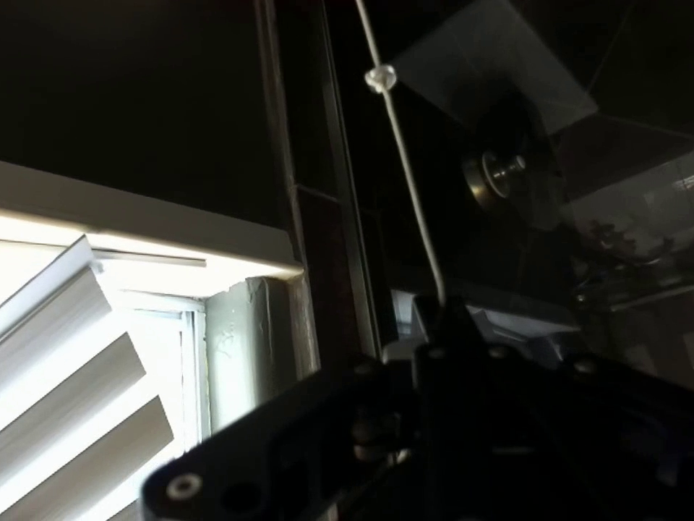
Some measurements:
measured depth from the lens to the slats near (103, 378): 0.40 metres
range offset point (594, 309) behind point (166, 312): 0.70 metres
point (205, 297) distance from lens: 0.59 metres
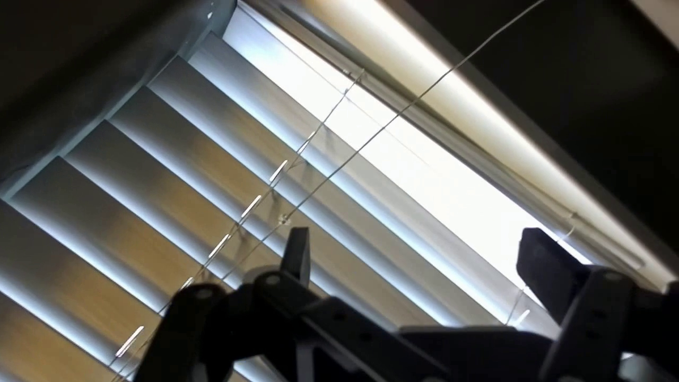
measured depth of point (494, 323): 0.39 metres
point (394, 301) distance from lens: 0.37 metres
